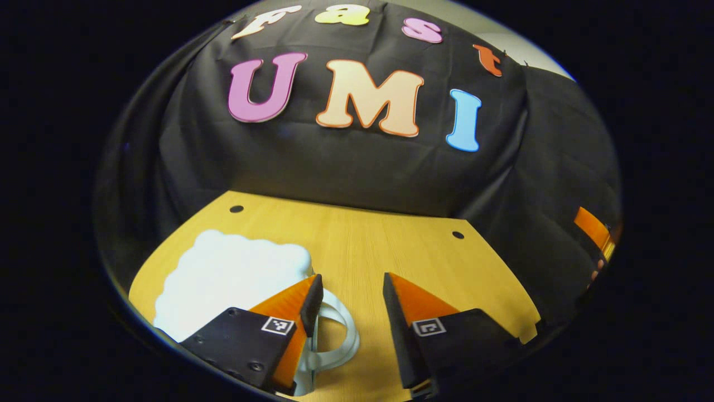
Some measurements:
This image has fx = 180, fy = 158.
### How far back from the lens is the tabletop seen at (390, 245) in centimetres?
48.7cm

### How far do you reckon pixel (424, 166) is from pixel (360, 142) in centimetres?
24.3cm

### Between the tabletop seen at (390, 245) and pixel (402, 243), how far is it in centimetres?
4.2cm

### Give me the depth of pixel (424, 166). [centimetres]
58.2cm

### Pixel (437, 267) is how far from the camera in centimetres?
42.9cm

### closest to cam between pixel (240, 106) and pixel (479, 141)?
pixel (240, 106)

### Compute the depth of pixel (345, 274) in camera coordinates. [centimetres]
37.0cm

